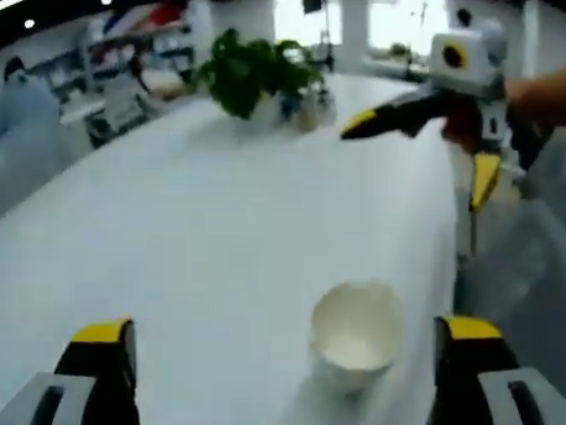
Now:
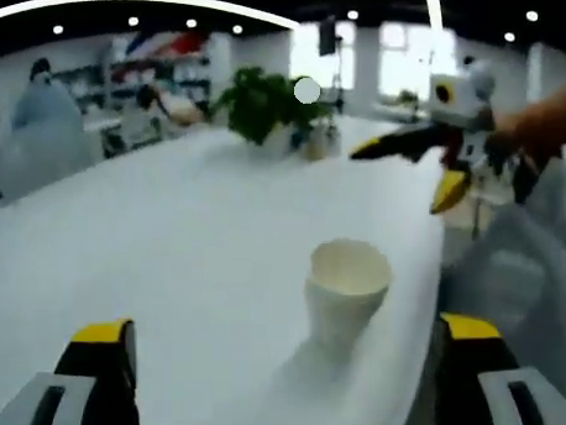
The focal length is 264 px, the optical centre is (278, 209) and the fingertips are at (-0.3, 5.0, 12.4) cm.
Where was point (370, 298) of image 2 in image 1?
[379, 367]
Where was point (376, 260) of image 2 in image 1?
[382, 314]
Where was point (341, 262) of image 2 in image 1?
[343, 318]
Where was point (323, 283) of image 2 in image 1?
[324, 347]
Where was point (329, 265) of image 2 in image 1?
[330, 319]
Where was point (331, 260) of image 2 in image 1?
[333, 314]
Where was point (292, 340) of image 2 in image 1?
[294, 368]
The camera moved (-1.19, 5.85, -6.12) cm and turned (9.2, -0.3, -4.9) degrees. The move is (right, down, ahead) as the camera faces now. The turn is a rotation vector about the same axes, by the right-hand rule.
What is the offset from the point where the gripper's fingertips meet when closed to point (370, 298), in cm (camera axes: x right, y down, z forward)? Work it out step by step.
Same point in image 1: (379, 367)
Lens distortion: too large to triangulate
Estimated depth ~ 18.6 cm
Right of the camera ~ 7.0 cm
Down from the camera ~ 6.8 cm
Offset = (right, down, depth) - fingertips = (7.0, 6.8, 18.6) - (-0.3, 5.0, 12.4) = (7.3, 1.8, 6.2) cm
If I closed now, would that point be between the fingertips? no
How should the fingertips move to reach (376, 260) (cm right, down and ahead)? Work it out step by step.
Same point in image 1: (382, 314)
Lens distortion: large, but it mostly cancels out here
With the camera's turn undone = (382, 314) rotated by (-9.2, 0.3, 4.9) degrees = (381, 377)
Parallax in y = 377 - 260 = 117 px
Pixels from centre = 377 - 209 = 168 px
Depth = (focal length * move down - pixels from centre * move ahead) / parallax = (264 * 5.85 - 168 * (-6.12)) / 117 = (1544.4 - (-1028.16)) / 117 = 2572.56 / 117 = 22.0 cm
Right of the camera ~ 8.7 cm
Down from the camera ~ 4.5 cm
Offset = (right, down, depth) - fingertips = (8.7, 4.5, 22.0) - (-0.3, 5.0, 12.4) = (9.0, -0.5, 9.6) cm
If I closed now, would that point be between the fingertips? no
